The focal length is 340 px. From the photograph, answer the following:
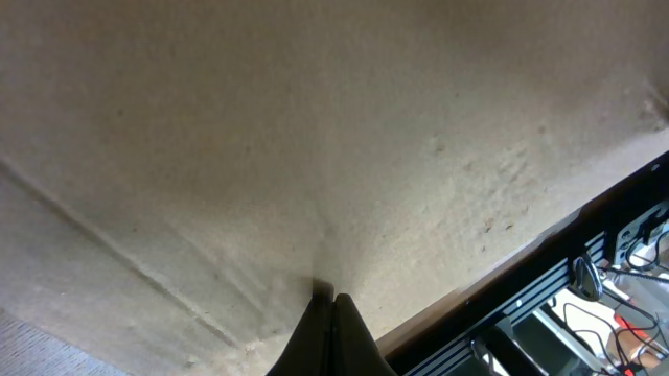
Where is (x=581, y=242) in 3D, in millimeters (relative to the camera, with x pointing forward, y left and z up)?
(330, -242, -53)

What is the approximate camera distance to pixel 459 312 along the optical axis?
33.2 centimetres

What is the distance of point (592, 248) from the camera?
337 mm

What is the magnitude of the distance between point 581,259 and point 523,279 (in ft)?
0.20

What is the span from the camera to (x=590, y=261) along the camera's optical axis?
33.0 cm

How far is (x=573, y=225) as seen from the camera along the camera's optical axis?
0.33 metres

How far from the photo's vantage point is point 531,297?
0.34 m

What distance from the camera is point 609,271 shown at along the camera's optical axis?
355 mm

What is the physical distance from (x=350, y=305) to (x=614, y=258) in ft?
1.26

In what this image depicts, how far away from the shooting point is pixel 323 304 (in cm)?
8.4

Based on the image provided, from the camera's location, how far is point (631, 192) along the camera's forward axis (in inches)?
13.08

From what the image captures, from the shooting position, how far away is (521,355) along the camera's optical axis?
32.3 centimetres

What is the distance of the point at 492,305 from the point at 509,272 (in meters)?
0.04

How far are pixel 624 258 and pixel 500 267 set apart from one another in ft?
0.47

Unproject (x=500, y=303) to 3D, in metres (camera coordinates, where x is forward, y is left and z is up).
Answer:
(0.327, -0.159, -0.111)

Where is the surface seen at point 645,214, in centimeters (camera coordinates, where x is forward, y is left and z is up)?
(32.0, -29.5, -2.4)

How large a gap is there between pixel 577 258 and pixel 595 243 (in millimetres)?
27
